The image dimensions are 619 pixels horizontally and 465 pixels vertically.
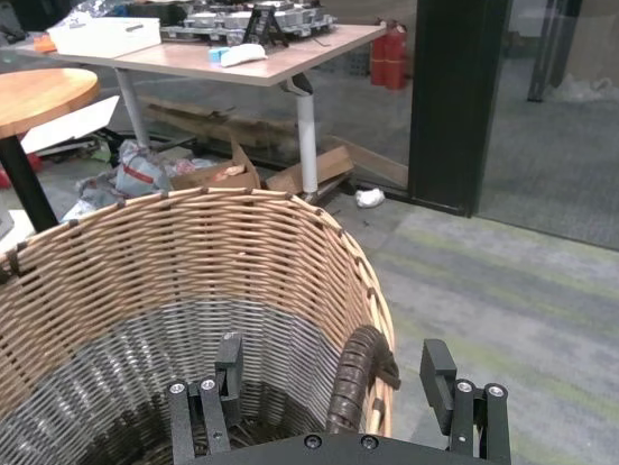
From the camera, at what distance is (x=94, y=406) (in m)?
0.416

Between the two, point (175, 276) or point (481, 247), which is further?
point (481, 247)

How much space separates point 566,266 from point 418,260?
0.514 m

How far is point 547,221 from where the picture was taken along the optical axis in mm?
1750

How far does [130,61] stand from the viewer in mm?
1446

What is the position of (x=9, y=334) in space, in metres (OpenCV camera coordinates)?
(-0.235, 0.080, 0.340)

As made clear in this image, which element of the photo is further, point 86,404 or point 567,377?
point 567,377

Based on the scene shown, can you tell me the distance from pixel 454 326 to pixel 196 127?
1.882m

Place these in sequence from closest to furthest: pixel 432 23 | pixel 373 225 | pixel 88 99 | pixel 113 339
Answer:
pixel 113 339 → pixel 88 99 → pixel 432 23 → pixel 373 225

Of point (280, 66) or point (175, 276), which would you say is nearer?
point (175, 276)

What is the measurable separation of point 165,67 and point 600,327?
5.108 ft

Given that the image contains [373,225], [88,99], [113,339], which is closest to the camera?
[113,339]

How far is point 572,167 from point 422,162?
0.553m

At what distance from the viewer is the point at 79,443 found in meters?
0.405

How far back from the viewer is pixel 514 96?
65.74 inches

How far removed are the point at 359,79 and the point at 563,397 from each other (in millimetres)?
1439

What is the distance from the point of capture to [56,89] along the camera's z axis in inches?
47.63

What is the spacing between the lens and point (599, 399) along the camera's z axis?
1156 millimetres

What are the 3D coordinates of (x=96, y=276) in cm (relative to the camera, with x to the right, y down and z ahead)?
(-19.0, 4.0, 39.2)

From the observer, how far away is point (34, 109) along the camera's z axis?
107.7cm

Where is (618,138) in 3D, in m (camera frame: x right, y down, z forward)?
(1.062, -0.322, 1.521)

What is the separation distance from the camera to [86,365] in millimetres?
405

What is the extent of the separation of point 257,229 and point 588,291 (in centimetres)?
143.7
